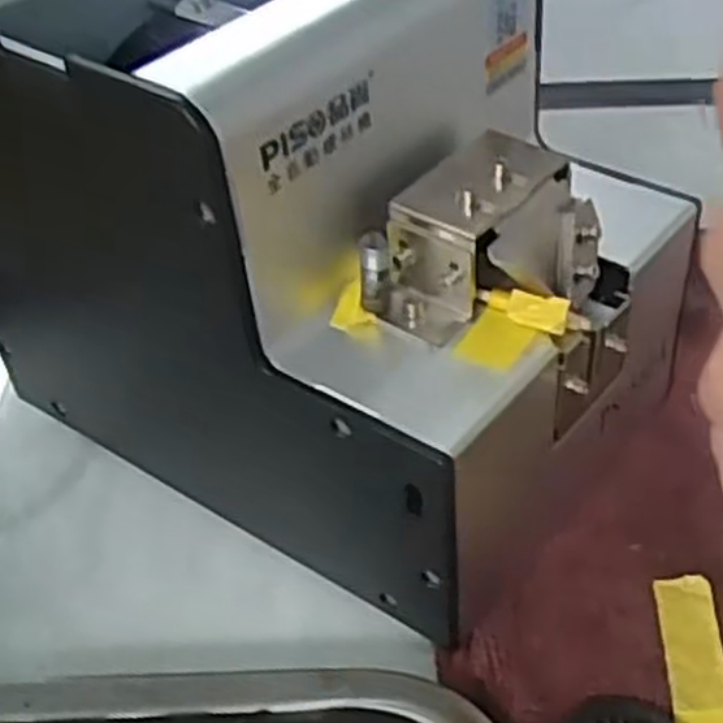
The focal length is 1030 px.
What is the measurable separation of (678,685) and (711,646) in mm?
14

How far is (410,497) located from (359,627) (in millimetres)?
68

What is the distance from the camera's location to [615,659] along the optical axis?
0.855ft

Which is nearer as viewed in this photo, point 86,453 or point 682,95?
point 86,453

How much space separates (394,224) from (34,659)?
6.20 inches

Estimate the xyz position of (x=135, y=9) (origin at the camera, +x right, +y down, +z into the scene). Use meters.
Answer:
(-0.060, -0.094, 0.297)

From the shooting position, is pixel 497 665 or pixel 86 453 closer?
pixel 497 665

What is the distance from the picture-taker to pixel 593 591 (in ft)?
0.904

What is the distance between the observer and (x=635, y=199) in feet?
0.989

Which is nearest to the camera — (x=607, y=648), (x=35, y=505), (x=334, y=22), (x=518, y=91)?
(x=334, y=22)

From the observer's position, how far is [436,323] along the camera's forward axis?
0.259 metres

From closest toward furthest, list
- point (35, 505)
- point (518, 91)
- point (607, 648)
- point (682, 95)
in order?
point (607, 648)
point (518, 91)
point (35, 505)
point (682, 95)

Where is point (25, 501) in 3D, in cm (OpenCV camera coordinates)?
(-10.6, 4.5, 33.5)

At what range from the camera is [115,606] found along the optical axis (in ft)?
0.999

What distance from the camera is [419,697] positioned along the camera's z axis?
0.250 m

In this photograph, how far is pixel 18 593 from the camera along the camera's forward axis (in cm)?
31.1

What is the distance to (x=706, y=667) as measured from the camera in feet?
0.842

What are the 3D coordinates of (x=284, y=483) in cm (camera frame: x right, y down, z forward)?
(-2.0, 3.2, 27.4)

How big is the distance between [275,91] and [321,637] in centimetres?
14.9

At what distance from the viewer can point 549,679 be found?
0.257m

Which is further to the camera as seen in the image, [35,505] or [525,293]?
[35,505]

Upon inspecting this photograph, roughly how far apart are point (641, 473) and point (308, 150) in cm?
15.0

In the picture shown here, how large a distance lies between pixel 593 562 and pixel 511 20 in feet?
0.494
